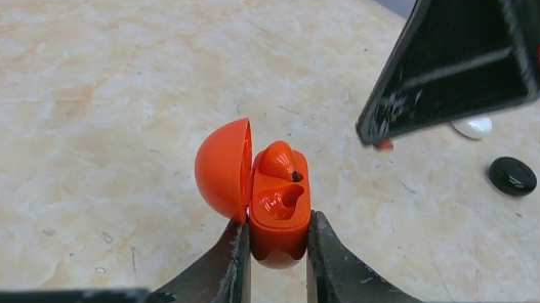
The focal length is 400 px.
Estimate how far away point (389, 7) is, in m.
0.756
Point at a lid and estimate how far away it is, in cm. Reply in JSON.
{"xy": [223, 162], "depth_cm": 12.4}
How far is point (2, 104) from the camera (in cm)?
33.6
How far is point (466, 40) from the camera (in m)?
0.172
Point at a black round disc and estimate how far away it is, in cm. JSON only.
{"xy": [510, 174], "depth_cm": 41.9}
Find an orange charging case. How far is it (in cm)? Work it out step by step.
Position in the image: (268, 190)
Edges: (214, 131), (307, 239)
Span in the image = √((307 − 214)² + (239 − 131)²) = 143 px
Actual span ≈ 4.7 cm
Depth = focal length × actual span ÷ span in the image = 400 × 4.7 ÷ 143 = 13.1 cm
